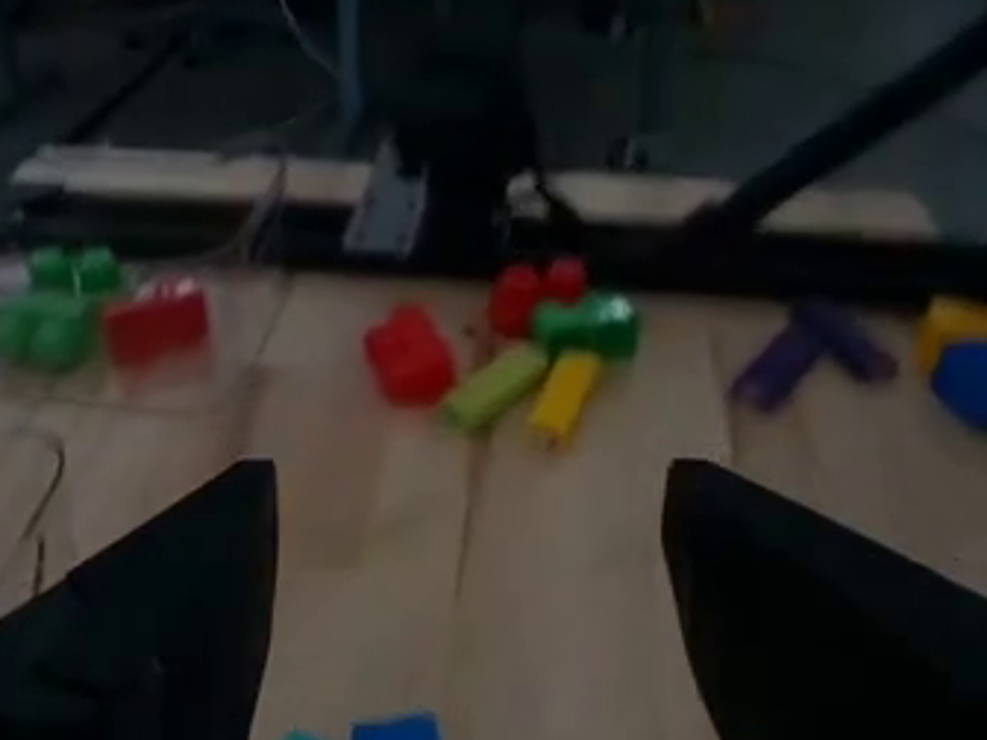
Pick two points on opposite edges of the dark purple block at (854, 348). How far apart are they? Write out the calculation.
Physical size ≈ 6.9 cm
Opposite edges: (806, 303), (885, 377)
Size in pixels = sqrt((885 - 806)^2 + (377 - 303)^2) = 108 px
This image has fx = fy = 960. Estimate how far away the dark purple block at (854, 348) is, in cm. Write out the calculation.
Depth = focal length * physical size / size in pixels = 960 * 6.9 / 108 = 61.3 cm
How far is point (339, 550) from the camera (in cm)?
46.5
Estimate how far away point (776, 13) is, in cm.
385.6
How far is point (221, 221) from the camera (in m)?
0.718
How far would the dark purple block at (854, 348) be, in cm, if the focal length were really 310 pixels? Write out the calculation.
Depth = focal length * physical size / size in pixels = 310 * 6.9 / 108 = 19.8 cm
